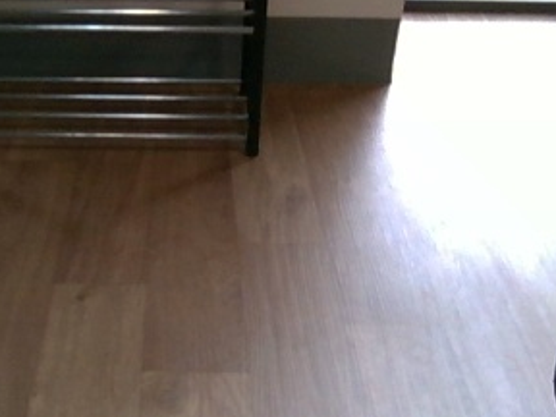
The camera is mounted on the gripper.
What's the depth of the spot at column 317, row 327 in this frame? 85.0cm
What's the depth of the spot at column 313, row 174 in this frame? 111.9cm
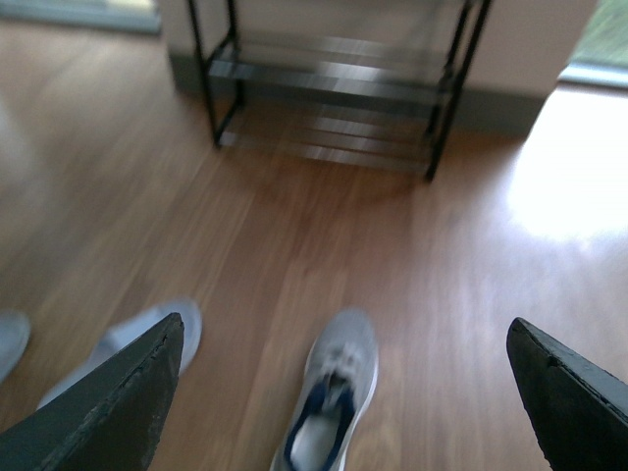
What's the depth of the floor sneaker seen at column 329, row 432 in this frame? 44.8cm
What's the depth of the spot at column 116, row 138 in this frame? 84.3cm
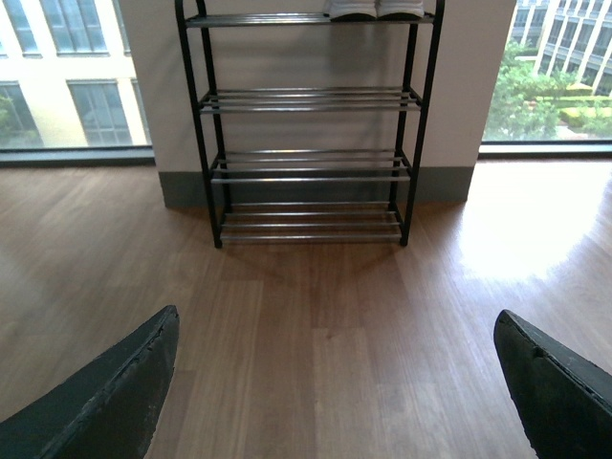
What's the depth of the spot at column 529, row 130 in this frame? 152.0cm
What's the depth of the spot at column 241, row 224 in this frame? 112.4cm
